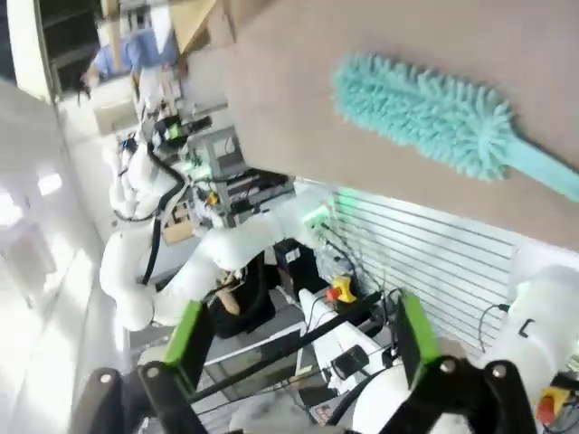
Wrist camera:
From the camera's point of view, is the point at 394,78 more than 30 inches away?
nope
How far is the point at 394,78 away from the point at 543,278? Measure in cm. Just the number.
39.5
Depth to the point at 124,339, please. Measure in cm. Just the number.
445.7
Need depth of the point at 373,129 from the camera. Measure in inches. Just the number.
19.9
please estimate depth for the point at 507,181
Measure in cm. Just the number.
32.7
